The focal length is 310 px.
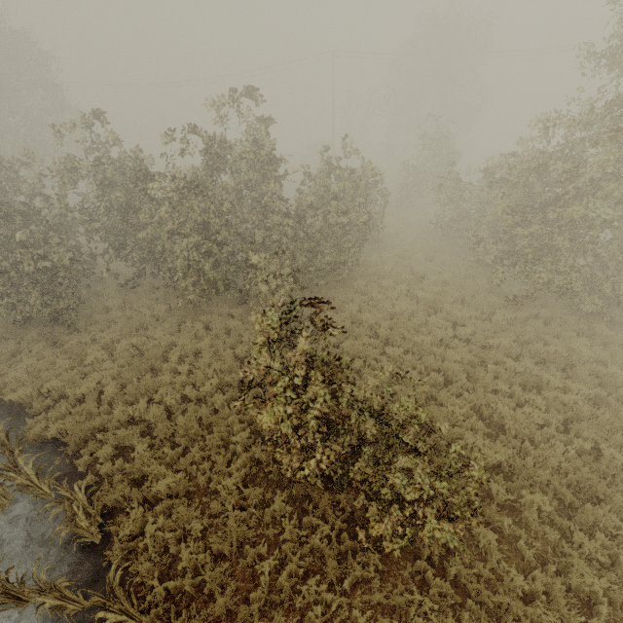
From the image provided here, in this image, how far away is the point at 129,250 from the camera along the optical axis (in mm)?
13500

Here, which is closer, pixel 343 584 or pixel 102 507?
pixel 343 584

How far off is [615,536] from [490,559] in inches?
102

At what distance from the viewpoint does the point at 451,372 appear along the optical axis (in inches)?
368

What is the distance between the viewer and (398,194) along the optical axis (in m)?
23.2

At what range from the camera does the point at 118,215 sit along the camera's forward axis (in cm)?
1295

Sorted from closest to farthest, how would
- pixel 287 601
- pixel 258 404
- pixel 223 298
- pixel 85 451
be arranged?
pixel 258 404
pixel 287 601
pixel 85 451
pixel 223 298

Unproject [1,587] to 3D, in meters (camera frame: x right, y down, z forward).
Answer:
(-5.19, 4.62, 5.21)

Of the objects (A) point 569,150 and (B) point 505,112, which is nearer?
(A) point 569,150

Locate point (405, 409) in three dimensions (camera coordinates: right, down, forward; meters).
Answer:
(1.66, 1.73, 5.50)

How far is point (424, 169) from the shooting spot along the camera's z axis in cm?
2262

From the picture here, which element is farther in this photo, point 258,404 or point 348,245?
point 348,245

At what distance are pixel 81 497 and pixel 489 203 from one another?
688 inches

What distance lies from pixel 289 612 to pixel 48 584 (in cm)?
398

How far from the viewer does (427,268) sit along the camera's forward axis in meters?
15.5

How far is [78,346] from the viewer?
11.6 m

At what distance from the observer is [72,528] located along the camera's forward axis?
227 inches

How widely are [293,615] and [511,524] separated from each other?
4388mm

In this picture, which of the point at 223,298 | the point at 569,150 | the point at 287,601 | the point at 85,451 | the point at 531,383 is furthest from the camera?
the point at 223,298

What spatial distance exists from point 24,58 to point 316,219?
2763 centimetres

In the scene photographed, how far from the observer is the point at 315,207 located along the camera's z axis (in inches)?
552

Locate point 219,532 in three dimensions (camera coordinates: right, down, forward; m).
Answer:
(-1.71, 4.11, 5.79)

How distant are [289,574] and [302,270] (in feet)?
33.8
